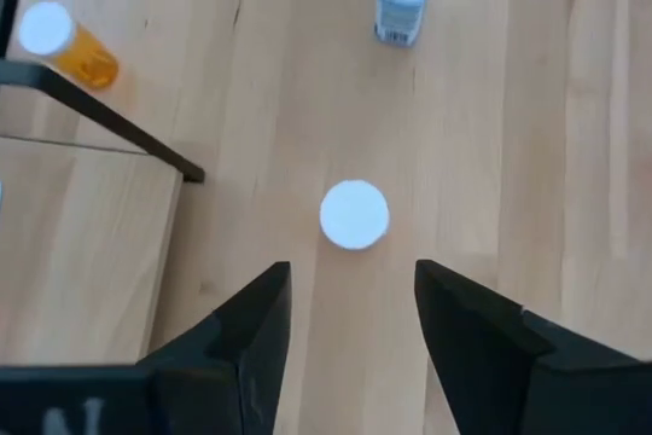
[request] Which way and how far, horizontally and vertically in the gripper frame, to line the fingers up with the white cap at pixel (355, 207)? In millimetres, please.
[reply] Right by 13 millimetres, down by 27 millimetres.
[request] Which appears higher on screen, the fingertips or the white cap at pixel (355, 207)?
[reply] The white cap at pixel (355, 207).
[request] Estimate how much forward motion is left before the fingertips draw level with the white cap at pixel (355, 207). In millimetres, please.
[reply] 144 millimetres.
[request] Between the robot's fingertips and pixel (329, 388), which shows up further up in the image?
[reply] The robot's fingertips.
